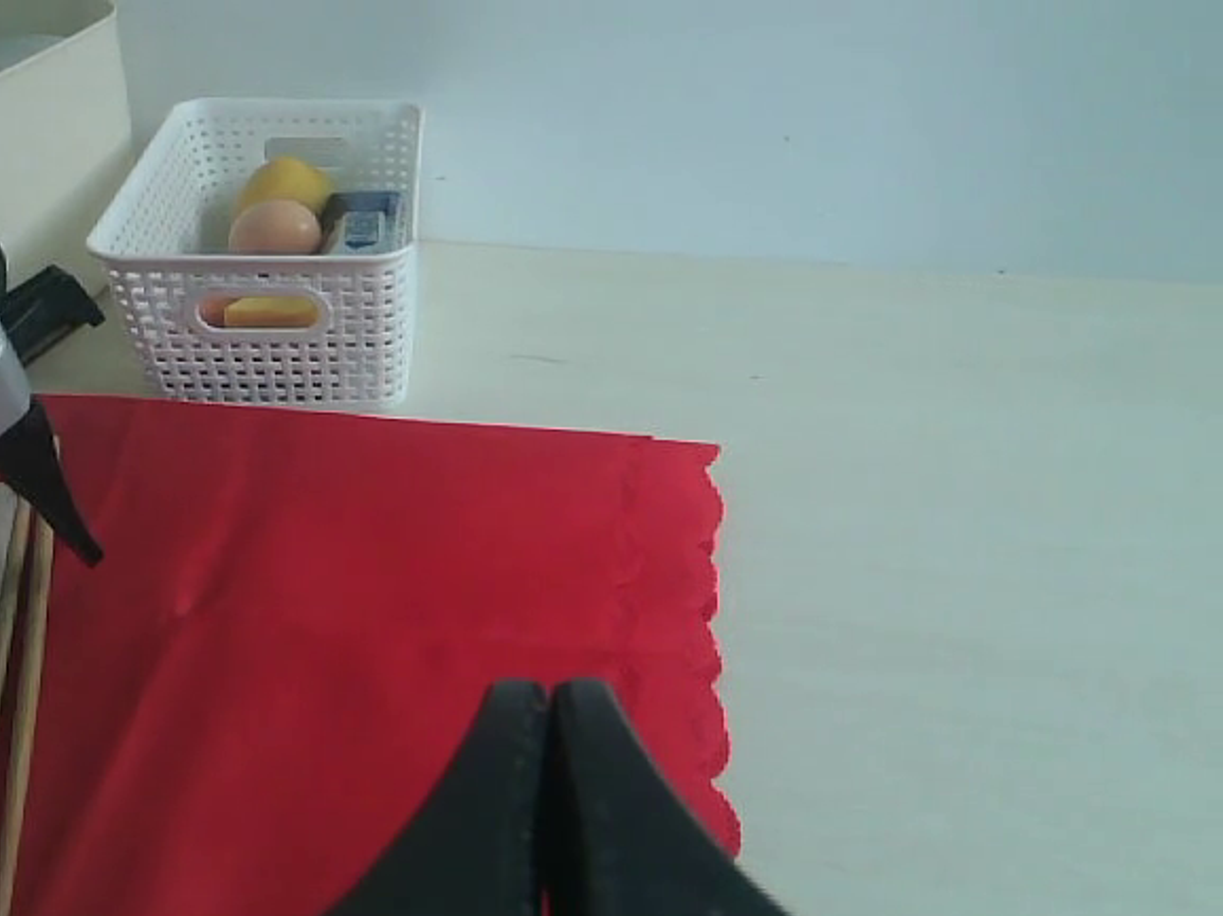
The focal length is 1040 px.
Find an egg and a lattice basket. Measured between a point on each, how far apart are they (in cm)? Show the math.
Egg: pixel (271, 227), depth: about 57.6 cm
Lattice basket: pixel (168, 221), depth: about 58.0 cm
Gap in the image plane: about 5.8 cm
Depth gap = 58.0 - 57.6 = 0.4 cm
Distance = sqrt(gap in the image plane^2 + depth gap^2) = sqrt(5.8^2 + 0.4^2) = 5.8 cm
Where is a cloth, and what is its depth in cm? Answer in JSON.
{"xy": [318, 582], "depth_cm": 42.1}
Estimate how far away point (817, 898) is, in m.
0.325
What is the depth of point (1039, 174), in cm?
62.5
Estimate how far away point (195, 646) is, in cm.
39.4
